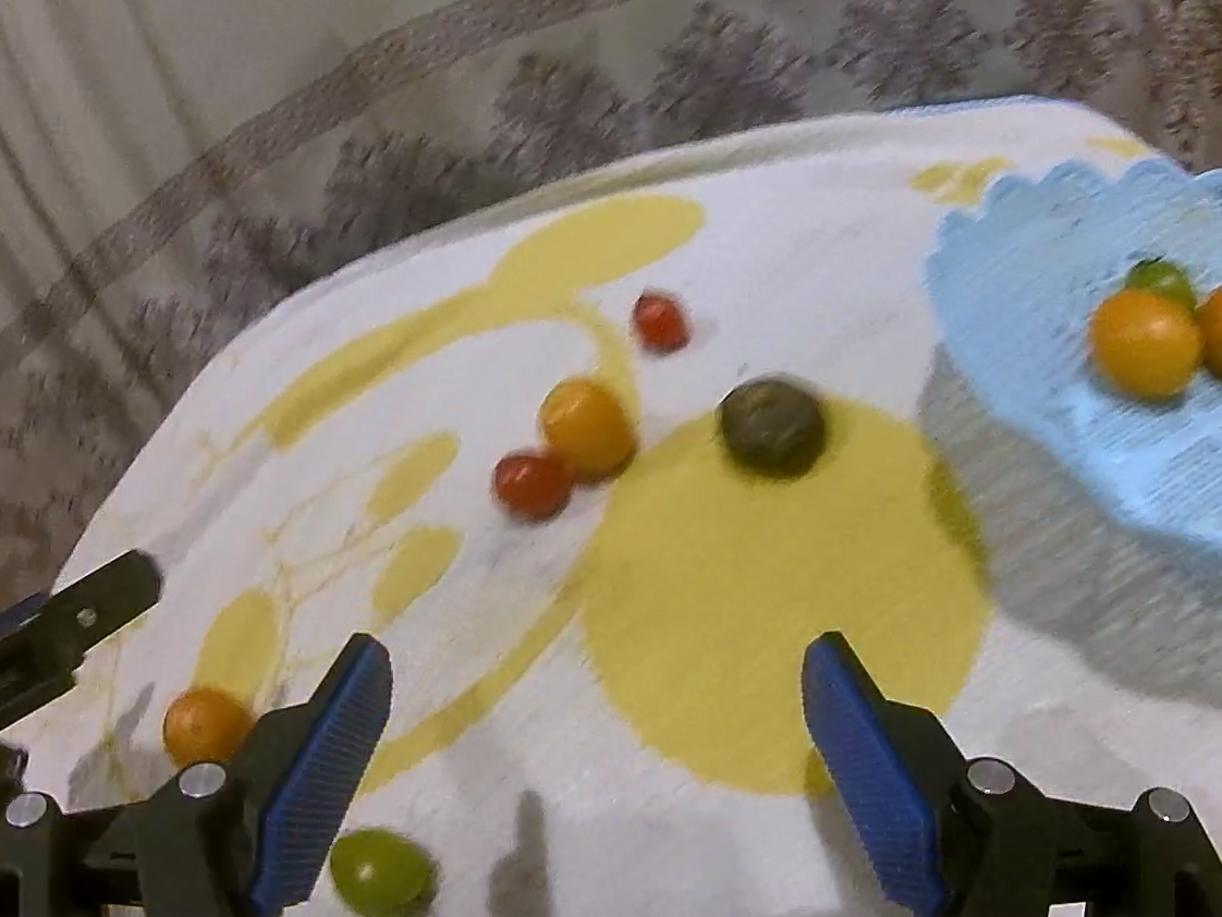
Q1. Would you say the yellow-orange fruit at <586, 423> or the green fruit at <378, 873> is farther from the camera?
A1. the yellow-orange fruit

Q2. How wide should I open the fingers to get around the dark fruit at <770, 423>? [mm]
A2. 39mm

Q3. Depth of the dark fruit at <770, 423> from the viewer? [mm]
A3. 227mm

